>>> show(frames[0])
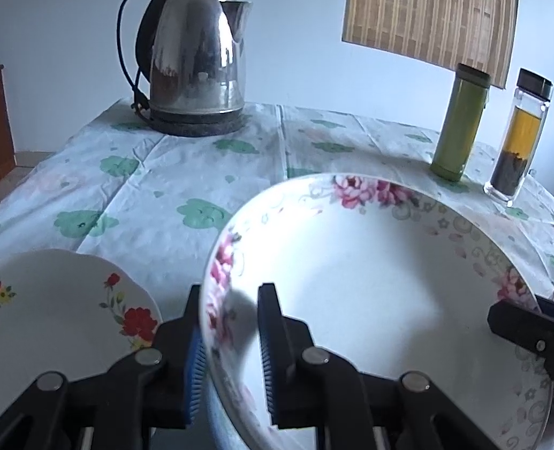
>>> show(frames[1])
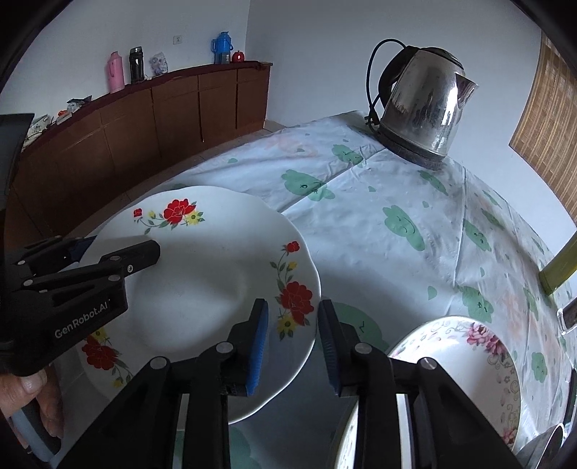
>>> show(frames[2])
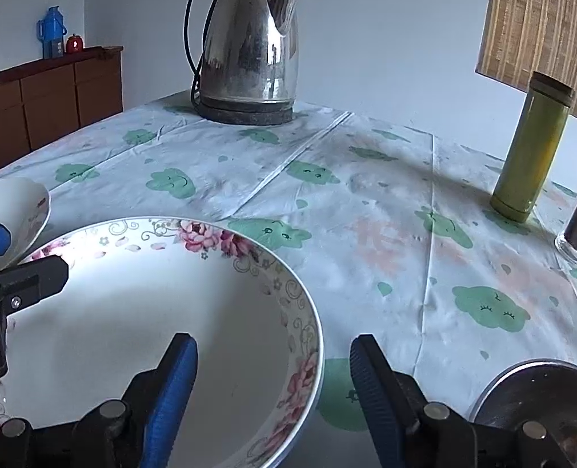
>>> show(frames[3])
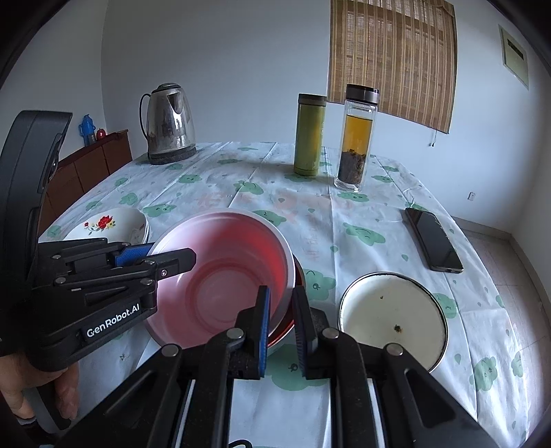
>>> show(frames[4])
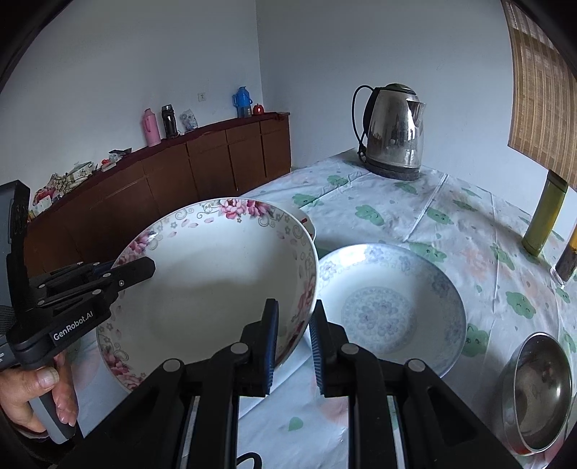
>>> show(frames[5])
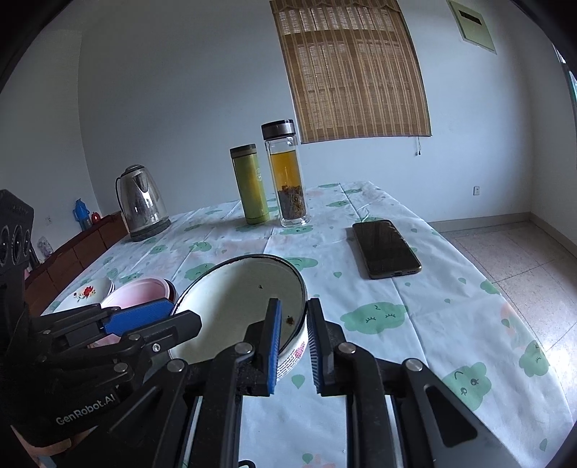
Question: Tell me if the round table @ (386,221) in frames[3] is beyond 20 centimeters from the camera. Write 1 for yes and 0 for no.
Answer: 1

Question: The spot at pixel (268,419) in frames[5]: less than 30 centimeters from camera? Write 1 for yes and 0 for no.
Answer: 1

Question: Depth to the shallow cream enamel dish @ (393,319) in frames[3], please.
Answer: about 18.7 centimeters

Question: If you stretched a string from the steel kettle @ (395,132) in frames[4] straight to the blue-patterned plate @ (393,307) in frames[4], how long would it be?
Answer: about 44.7 centimeters

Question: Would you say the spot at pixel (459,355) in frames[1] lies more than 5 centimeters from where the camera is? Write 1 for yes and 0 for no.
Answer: 1

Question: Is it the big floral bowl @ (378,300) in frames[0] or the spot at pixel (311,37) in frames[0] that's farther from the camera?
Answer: the spot at pixel (311,37) in frames[0]

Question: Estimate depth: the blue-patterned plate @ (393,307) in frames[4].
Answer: about 21.7 centimeters

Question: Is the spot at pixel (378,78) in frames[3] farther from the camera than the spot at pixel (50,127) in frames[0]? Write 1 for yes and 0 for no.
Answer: 0

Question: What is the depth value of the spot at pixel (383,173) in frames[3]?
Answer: about 52.5 centimeters

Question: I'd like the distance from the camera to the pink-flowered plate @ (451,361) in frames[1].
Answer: about 12.3 centimeters

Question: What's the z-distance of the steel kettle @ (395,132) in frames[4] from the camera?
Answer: about 45.0 centimeters

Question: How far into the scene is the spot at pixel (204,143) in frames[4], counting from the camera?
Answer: about 165.6 centimeters

